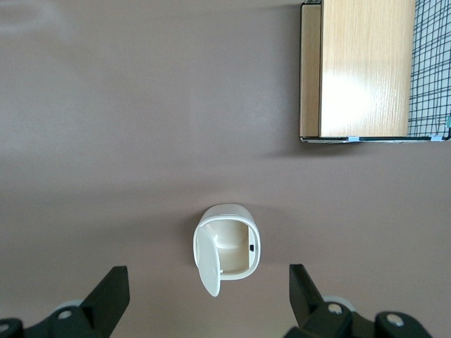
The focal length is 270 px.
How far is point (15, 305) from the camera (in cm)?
70.2
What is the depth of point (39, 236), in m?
0.68
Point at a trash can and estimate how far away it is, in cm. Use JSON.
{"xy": [227, 247], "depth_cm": 66.3}
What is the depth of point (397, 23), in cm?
46.4
